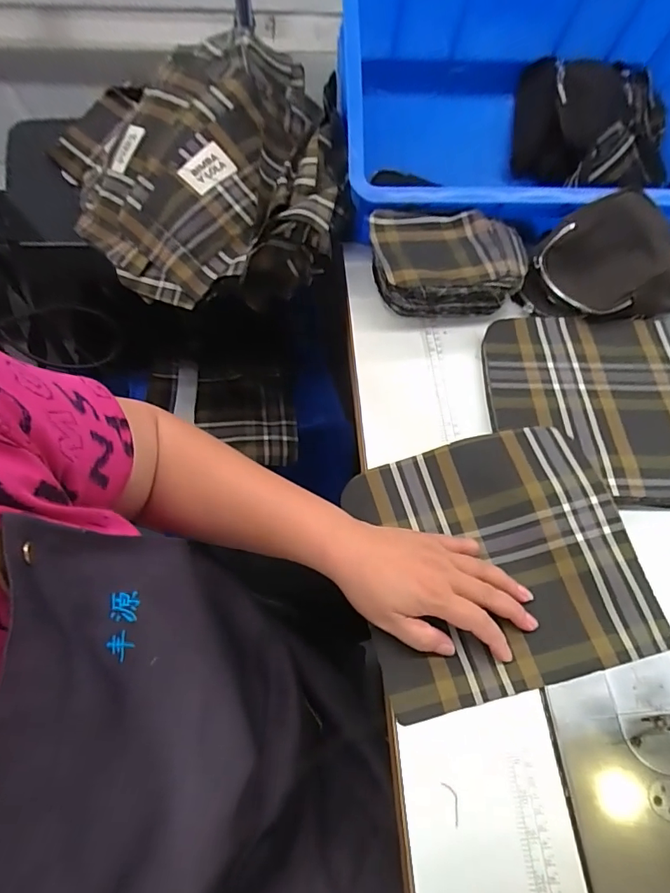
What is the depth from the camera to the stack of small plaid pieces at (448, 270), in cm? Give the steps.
Opposite edges: (372, 263), (529, 263)
Real span across the view: about 18.5 cm
Span in pixels = 529 - 372 = 157 px
Focal length: about 490 px
Depth = focal length * real span / span in pixels = 490 * 18.5 / 157 = 57.7 cm
